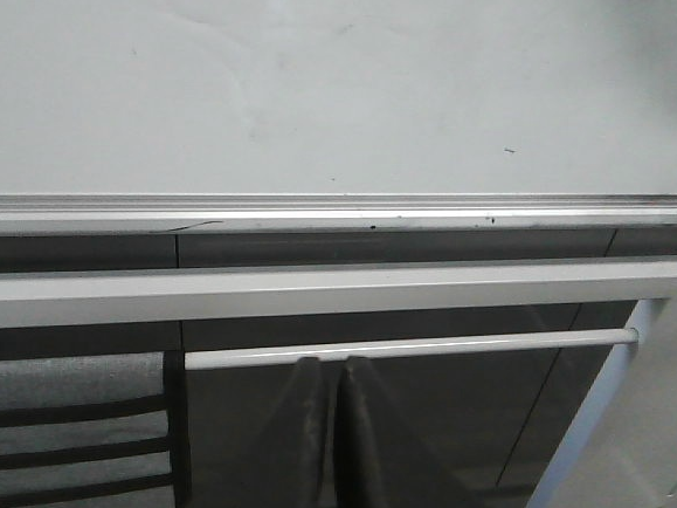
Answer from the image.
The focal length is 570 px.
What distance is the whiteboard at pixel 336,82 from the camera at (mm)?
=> Around 239 millimetres.
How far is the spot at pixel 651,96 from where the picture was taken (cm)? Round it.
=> Roughly 27 centimetres.
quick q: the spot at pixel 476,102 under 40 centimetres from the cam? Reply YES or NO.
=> YES
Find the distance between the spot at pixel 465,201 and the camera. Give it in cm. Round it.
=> Roughly 29 centimetres from the viewpoint.
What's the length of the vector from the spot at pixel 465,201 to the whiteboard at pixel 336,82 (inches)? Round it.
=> It comes to 4 inches.
